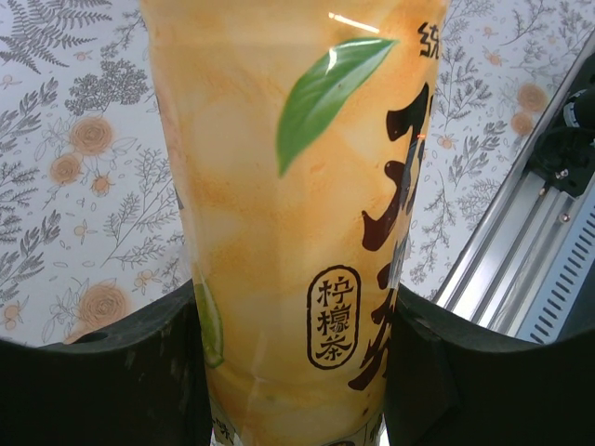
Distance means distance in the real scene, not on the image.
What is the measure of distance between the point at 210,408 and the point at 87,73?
1.302 feet

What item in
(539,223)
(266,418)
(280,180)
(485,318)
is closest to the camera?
(280,180)

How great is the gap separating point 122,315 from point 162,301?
0.897ft

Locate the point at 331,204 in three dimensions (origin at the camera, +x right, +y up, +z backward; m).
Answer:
(0.006, 0.003, -0.062)

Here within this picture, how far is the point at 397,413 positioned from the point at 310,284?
0.171 feet

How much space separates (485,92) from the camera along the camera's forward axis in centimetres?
43.8

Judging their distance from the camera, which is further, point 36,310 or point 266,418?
point 36,310

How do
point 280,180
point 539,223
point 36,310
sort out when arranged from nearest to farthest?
point 280,180, point 36,310, point 539,223

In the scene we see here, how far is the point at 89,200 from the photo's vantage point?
0.353 metres

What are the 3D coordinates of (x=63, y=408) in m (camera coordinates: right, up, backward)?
(-0.030, -0.024, -0.046)

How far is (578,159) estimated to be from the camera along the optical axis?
0.421m

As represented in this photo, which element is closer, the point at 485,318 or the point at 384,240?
the point at 384,240

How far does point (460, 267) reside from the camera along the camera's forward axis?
385 millimetres

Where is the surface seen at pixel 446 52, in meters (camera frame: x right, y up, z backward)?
(0.187, 0.210, -0.442)

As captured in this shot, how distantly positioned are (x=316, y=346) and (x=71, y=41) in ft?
1.482

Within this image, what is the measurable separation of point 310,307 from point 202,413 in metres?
0.055

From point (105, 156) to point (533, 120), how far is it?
48.9 cm

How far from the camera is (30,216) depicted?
1.124 feet

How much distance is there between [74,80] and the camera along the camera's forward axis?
37.7 centimetres

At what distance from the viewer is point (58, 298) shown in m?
0.330

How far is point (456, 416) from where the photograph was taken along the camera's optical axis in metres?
0.066

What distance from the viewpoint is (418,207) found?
1.291 feet

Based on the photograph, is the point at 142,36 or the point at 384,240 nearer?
the point at 384,240
